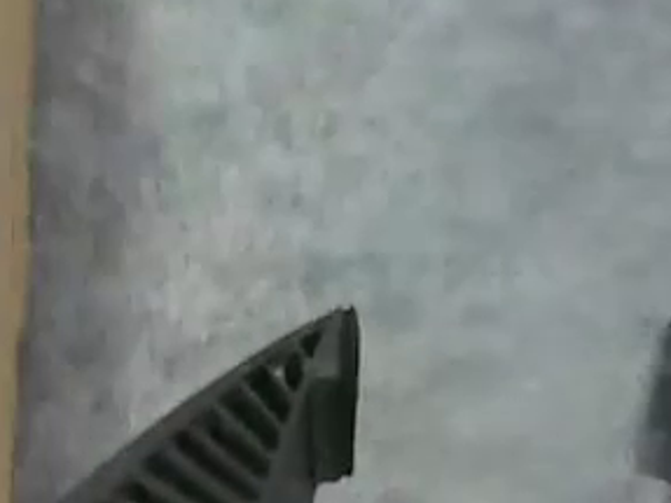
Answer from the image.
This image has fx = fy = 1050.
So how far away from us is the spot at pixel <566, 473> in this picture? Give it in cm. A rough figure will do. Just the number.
23
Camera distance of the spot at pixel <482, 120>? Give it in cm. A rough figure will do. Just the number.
22
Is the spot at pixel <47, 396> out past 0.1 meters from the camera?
Yes
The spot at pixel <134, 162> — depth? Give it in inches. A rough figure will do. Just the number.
9
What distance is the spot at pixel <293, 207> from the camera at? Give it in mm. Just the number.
222
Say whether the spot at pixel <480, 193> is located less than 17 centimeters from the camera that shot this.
No
